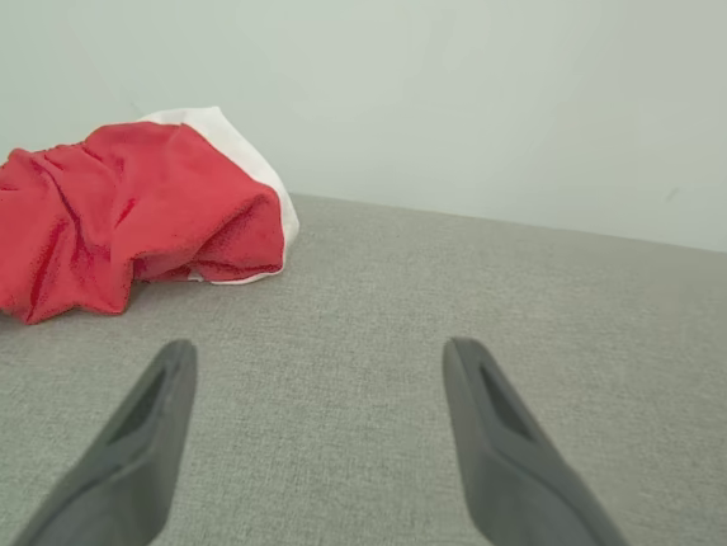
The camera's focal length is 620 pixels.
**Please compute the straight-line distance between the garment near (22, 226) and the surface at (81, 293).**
The distance is about 4.7cm.

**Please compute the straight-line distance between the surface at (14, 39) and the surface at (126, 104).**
The distance is about 13.4cm.

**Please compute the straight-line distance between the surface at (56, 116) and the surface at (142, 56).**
The distance is about 12.6cm.

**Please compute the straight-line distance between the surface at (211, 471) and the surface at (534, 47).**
The distance is about 53.2cm.

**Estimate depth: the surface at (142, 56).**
I'd say 64.2cm.

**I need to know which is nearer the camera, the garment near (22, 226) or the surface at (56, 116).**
The garment near (22, 226) is the nearer one.

